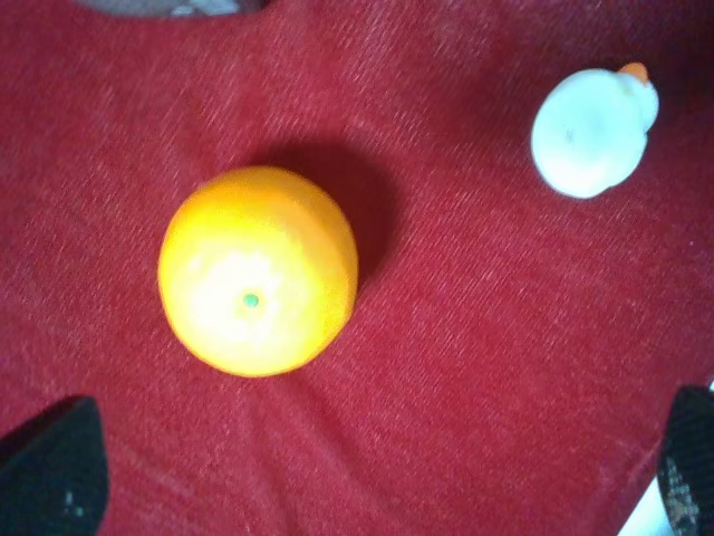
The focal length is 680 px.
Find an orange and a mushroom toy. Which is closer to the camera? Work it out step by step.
Orange: pixel (259, 271), depth ≈ 23.3 cm
Mushroom toy: pixel (591, 133), depth ≈ 26.3 cm
Comparison: 23.3 < 26.3
Closer to the camera: orange
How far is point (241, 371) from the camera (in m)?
0.251
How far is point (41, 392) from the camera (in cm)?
31.5
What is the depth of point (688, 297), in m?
0.311
